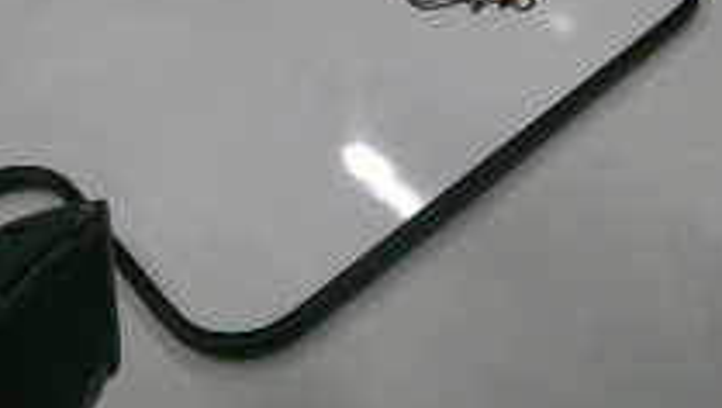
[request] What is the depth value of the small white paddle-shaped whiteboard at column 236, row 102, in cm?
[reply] 18.7
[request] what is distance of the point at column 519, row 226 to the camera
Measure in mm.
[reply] 160
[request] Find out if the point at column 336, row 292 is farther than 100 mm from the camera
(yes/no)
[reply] Yes
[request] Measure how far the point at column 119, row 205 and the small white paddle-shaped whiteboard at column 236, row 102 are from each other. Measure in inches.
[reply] 1.5
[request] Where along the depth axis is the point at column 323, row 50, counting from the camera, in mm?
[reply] 194
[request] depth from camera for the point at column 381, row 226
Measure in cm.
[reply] 16.0
